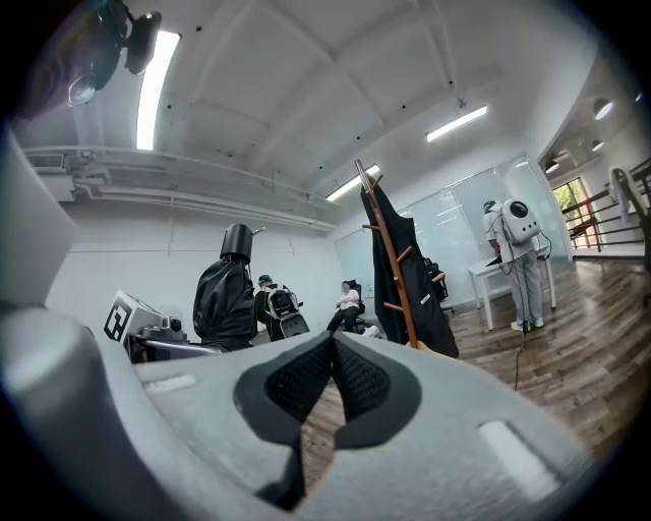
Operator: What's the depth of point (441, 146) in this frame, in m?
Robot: Point (441, 146) sits about 2.63 m away.
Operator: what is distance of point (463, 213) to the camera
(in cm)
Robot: Maybe 260 cm.
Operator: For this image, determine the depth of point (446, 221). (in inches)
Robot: The camera is 113 in from point (446, 221).
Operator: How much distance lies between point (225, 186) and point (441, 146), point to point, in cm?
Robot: It's about 483 cm.
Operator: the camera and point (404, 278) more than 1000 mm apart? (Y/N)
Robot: N
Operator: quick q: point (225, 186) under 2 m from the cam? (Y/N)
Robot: N
